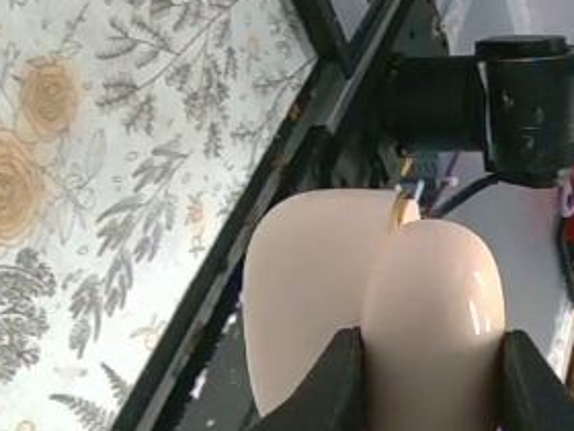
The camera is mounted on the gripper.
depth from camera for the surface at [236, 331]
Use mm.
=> about 462 mm
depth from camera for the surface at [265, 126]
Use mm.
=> about 479 mm
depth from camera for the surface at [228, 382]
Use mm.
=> about 455 mm
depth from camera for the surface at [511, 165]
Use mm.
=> about 513 mm
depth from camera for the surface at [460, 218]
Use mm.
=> about 713 mm
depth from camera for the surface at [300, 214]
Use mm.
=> about 160 mm
